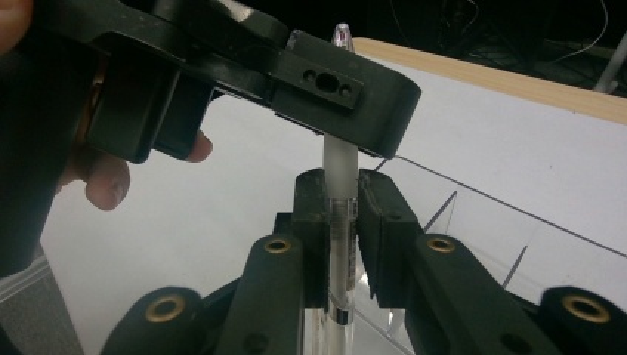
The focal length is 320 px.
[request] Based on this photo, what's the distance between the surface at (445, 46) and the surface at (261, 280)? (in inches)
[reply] About 75.6 inches.
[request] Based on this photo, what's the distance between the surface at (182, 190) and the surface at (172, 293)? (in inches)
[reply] About 11.8 inches.
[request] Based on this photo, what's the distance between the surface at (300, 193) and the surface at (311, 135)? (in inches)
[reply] About 11.5 inches.
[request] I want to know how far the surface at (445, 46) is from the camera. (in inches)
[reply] Looks like 66.8 inches.
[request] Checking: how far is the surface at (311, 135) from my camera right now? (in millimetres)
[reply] Roughly 391 millimetres from the viewpoint.
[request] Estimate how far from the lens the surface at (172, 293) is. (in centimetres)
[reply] 7.1 centimetres from the camera.
